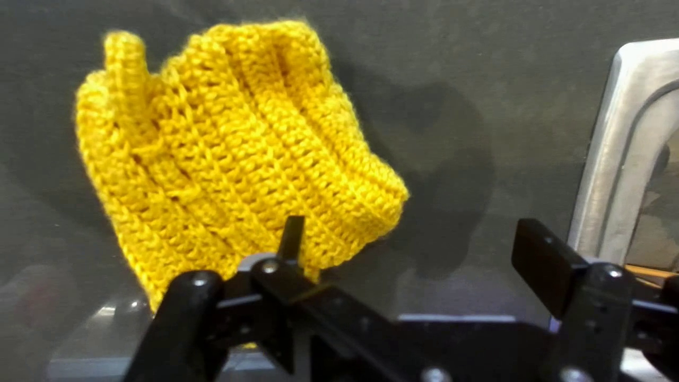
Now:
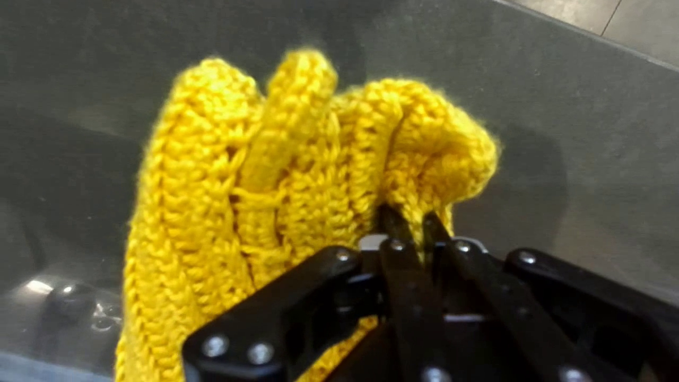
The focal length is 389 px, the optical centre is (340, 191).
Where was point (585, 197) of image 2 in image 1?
[436, 81]
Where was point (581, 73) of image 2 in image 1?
out of view
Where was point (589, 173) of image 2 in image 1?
[429, 61]
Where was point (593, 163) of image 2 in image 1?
[427, 52]
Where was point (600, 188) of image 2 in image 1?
[444, 69]
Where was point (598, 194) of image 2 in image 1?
[445, 75]
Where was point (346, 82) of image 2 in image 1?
hidden
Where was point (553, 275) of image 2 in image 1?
on the gripper
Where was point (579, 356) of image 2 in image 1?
on the gripper
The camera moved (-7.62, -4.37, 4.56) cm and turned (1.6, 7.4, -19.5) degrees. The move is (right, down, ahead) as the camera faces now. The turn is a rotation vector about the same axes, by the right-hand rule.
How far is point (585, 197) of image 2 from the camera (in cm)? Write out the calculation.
Match in image 1: (436, 81)
Lens distortion: small
With the camera's turn undone = (436, 81) rotated by (-1.6, -7.4, 19.5) degrees = (413, 124)
Disparity in x = 413 - 585 = -172 px
Pixels from centre = 413 - 340 = 73 px
Depth = (focal length * move right - pixels from centre * move ahead) / disparity = (389 * (-7.62) - 73 * 4.56) / (-172) = (-2964.18 - 332.88) / (-172) = -3297.06 / (-172) = 19.2 cm
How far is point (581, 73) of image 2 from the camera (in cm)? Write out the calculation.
Match in image 1: out of view, so can't triangulate
Depth by eye ~ 16.9 cm
